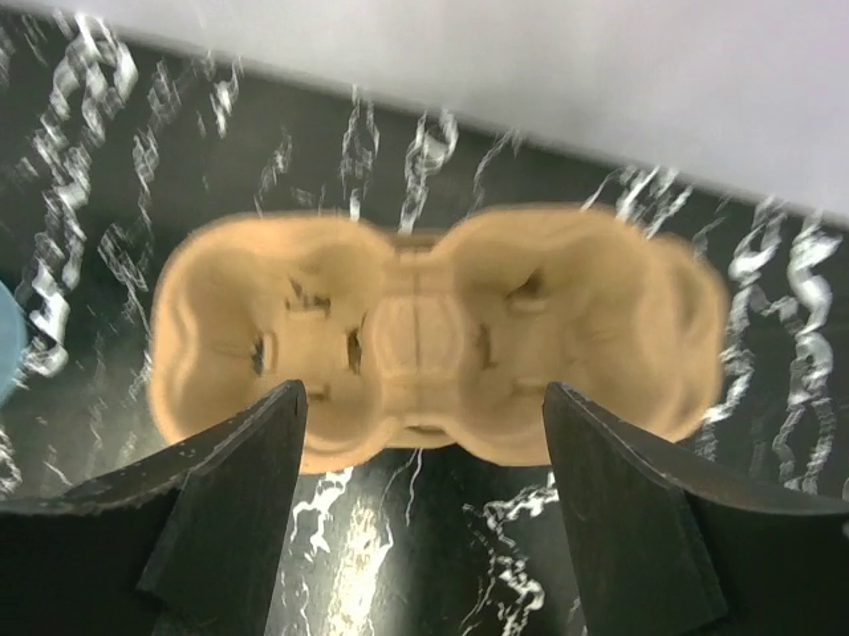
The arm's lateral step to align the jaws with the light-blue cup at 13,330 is 242 mm to the left.
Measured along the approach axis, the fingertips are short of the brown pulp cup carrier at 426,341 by 46 mm.
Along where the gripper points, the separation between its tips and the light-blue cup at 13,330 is 111 mm.
